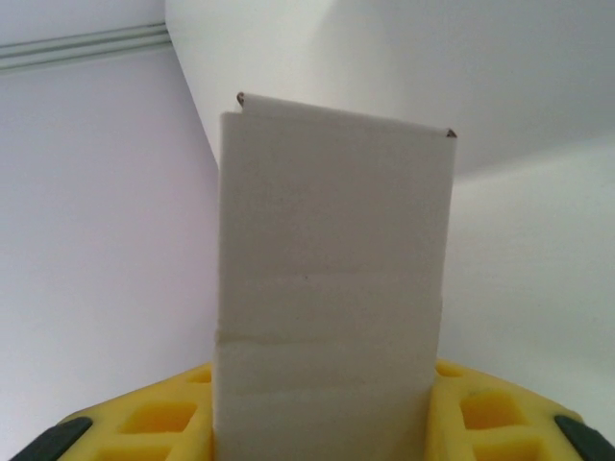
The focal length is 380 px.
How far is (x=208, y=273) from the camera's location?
0.784 m

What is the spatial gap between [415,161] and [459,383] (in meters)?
0.046

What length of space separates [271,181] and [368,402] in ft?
0.144

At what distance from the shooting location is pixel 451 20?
0.524ft

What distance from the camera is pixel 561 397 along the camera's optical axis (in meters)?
0.178

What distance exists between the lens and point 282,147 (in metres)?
0.060

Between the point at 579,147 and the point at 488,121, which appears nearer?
the point at 579,147

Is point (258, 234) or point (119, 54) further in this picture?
point (119, 54)

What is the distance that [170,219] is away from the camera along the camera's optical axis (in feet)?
2.525

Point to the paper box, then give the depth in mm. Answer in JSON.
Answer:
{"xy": [332, 269], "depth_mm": 64}

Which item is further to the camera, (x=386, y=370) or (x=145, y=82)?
(x=145, y=82)

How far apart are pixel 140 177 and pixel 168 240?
0.460 feet

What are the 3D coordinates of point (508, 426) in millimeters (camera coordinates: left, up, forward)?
(-32, -32, 60)

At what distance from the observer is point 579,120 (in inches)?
5.06

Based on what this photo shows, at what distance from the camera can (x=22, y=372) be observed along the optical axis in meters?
0.667

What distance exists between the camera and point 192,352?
2.501 feet

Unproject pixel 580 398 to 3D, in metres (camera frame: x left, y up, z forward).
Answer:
(-0.122, -0.076, 0.167)

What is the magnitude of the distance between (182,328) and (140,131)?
0.413m
